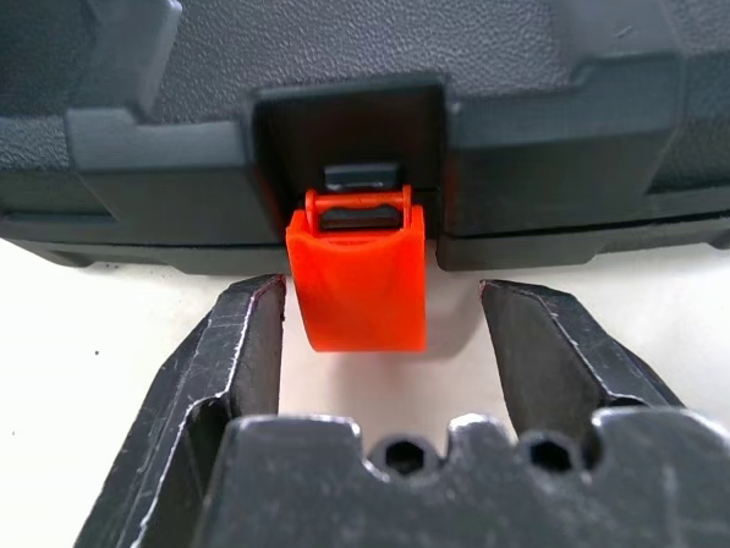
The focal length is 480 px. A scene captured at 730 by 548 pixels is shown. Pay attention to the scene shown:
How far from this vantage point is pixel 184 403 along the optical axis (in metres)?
0.06

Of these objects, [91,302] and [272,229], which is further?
[91,302]

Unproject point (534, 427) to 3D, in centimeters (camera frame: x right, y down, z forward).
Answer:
(2.9, 2.6, 8.3)

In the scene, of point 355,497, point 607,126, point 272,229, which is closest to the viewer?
point 355,497

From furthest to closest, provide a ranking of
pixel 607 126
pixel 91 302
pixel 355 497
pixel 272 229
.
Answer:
pixel 91 302, pixel 272 229, pixel 607 126, pixel 355 497

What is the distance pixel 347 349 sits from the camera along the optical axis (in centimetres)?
10.9

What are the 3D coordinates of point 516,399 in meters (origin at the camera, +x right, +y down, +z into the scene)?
(0.028, 0.023, 0.091)

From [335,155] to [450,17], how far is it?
0.03 m

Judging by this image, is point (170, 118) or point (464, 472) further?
point (170, 118)

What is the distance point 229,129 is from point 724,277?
0.12 meters

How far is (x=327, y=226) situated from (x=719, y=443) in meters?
0.07

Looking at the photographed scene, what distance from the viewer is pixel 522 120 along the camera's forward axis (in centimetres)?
7.5

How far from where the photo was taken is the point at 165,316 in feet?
0.45

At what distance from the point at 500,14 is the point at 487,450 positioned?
0.07 meters

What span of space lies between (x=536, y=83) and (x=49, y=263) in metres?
0.14

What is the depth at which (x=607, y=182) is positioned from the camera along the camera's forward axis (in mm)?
85

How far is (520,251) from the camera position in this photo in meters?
0.11

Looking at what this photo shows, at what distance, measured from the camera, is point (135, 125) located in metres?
0.08

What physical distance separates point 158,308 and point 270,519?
0.10 metres

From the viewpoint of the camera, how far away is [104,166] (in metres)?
0.08

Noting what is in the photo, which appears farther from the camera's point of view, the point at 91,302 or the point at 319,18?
the point at 91,302

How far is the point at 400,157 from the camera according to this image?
89 mm

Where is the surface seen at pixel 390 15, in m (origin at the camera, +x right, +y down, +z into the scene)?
(0.004, -0.044, 0.083)
